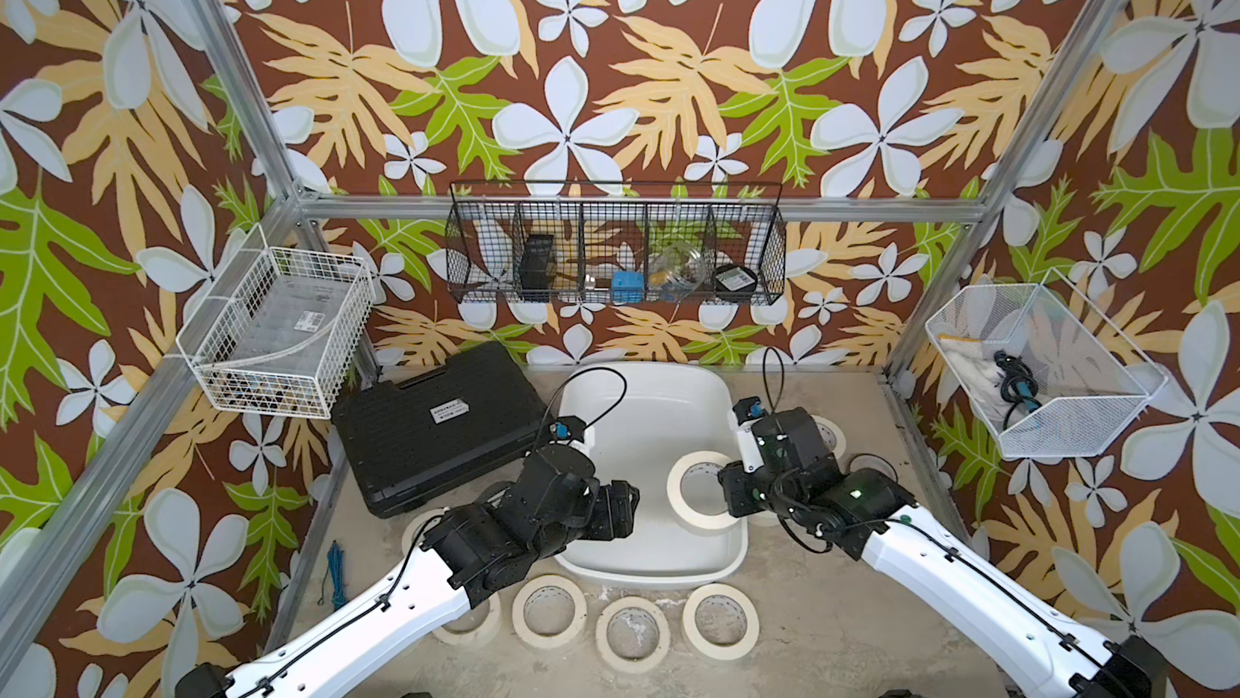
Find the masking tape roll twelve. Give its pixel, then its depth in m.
(721, 622), 0.880 m
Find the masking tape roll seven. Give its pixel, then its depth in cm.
(568, 635), 83.1 cm
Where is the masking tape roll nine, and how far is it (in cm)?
(634, 666), 80.4 cm
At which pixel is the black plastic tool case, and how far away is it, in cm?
(428, 433), 103.1 cm
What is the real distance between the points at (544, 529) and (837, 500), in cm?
28.9
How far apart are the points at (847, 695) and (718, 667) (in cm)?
19.1
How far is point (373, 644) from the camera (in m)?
0.432
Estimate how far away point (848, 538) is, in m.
0.536
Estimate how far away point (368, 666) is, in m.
0.448
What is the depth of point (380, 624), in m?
0.445
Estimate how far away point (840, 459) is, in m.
1.059
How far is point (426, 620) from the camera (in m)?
0.456
